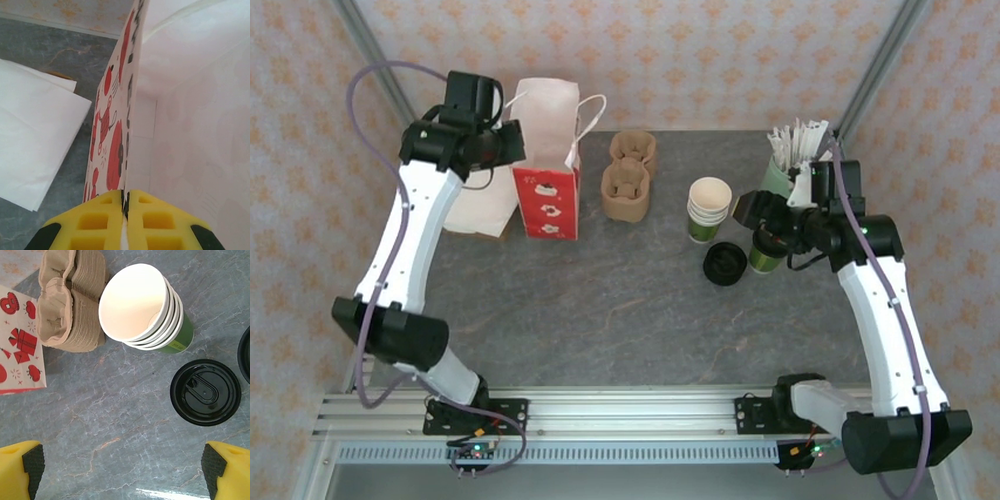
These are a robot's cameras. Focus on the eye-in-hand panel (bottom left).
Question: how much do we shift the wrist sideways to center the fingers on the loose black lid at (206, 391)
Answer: Right: 117 millimetres

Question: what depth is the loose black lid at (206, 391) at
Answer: ~284 millimetres

